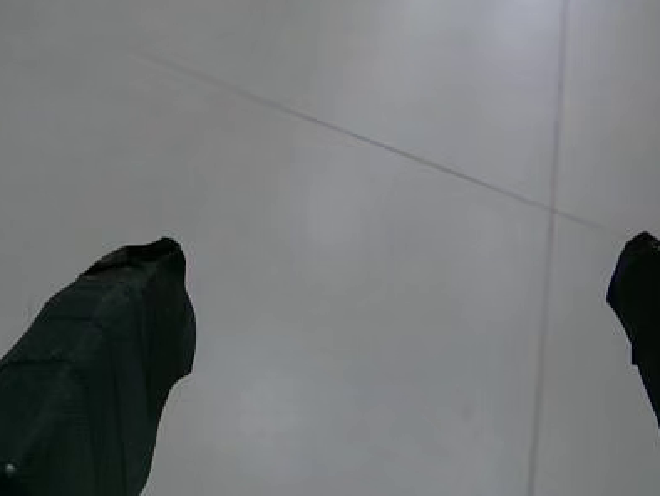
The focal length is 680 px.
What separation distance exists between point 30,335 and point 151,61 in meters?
0.90

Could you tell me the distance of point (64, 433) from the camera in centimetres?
6.6

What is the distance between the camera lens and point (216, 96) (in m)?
0.90

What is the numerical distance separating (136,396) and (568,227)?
0.88 meters

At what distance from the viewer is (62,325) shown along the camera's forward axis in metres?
0.08

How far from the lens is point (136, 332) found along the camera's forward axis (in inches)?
3.29

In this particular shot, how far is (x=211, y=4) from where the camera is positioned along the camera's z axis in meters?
1.00

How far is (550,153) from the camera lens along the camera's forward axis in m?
0.98

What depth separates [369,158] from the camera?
896 millimetres

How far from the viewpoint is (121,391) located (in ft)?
0.26

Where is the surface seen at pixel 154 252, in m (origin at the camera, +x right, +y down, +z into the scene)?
(-0.026, 0.001, 0.101)

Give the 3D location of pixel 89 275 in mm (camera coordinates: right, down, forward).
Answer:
(-33, 4, 94)

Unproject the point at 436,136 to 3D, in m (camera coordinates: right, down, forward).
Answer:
(0.147, -0.155, 0.943)

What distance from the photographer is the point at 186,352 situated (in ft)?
0.35
